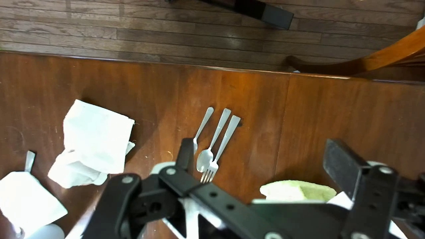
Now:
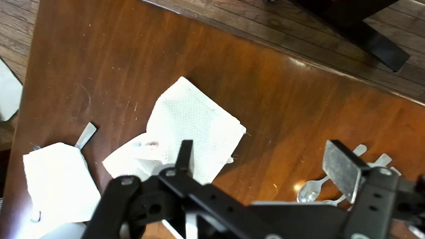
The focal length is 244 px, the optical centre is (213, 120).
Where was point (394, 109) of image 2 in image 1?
[219, 78]
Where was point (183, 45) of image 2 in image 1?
[70, 77]
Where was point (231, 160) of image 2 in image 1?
[133, 145]
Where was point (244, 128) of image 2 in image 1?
[133, 120]
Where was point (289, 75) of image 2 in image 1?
[146, 76]
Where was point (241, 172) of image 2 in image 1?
[144, 150]
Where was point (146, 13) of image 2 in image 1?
[36, 62]
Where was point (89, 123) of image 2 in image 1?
[28, 151]
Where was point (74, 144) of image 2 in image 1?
[24, 170]
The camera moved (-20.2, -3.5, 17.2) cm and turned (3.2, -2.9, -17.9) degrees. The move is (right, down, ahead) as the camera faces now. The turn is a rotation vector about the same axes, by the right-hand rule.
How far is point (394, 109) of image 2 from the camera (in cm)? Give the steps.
In image 1: (219, 78)
Lens distortion: small
Without the rotation = (219, 78) rotated by (-3.2, 2.9, 17.9) degrees = (242, 97)
Shift in x = 242 - 394 = -152 px
Pixels from centre = 242 - 213 = 29 px
Depth = (focal length * move right - pixels from centre * move ahead) / shift = (244 * (-20.2) - 29 * 17.2) / (-152) = (-4928.8 - 498.8) / (-152) = -5427.6 / (-152) = 35.7 cm
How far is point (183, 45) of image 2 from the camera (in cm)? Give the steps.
In image 1: (70, 77)
Lens distortion: small
Without the rotation = (70, 77) rotated by (-3.2, 2.9, 17.9) degrees = (105, 53)
Shift in x = 105 - 183 = -78 px
Pixels from centre = 105 - 213 = -108 px
Depth = (focal length * move right - pixels from centre * move ahead) / shift = (244 * (-20.2) - (-108) * 17.2) / (-78) = (-4928.8 - (-1857.6)) / (-78) = -3071.2 / (-78) = 39.4 cm
